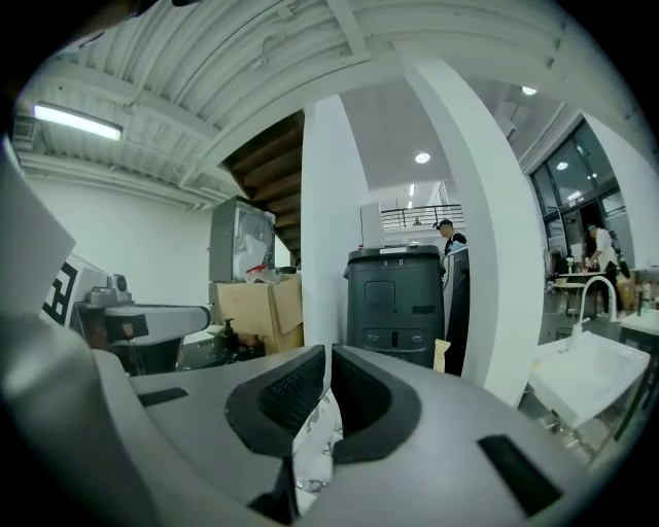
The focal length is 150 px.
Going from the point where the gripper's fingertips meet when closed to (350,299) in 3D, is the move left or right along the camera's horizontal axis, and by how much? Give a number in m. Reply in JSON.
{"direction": "right", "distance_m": 0.134}

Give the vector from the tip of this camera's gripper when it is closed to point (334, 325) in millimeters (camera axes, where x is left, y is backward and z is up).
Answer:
(-41, -944, -361)

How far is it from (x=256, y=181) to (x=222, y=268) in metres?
1.30

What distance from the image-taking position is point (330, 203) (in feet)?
3.60

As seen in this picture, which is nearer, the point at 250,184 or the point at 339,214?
the point at 339,214

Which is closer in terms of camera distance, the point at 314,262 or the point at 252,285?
the point at 252,285

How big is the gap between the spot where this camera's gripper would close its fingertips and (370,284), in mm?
740

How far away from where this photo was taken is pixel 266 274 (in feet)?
3.66

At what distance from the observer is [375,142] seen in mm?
3783

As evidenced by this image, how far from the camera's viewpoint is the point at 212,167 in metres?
1.49

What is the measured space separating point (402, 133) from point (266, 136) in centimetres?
406.8

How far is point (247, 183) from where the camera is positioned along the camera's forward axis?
6.118 feet

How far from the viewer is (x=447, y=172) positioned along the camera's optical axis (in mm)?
4547

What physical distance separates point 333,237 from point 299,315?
58.8cm

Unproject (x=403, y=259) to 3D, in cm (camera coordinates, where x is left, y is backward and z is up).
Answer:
(-37.5, -74.4, 3.5)

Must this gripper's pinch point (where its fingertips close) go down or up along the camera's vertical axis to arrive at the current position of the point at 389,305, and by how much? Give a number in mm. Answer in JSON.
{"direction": "down", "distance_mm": 145}

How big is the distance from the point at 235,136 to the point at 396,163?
5.29m

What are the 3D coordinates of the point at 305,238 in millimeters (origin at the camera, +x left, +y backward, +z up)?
(138, -876, 164)

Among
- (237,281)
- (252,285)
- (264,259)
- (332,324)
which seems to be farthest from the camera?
(264,259)

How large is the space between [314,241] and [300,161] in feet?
4.35

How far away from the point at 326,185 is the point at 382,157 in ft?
15.96

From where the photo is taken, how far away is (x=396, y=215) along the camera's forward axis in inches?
224.92

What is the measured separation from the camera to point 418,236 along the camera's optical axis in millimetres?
5211

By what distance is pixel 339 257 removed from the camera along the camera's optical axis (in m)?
1.21

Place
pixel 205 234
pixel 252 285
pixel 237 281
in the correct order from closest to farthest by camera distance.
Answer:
pixel 252 285 < pixel 237 281 < pixel 205 234

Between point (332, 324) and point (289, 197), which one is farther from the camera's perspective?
point (289, 197)

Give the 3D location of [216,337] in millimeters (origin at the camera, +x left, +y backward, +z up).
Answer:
(550, -624, -344)
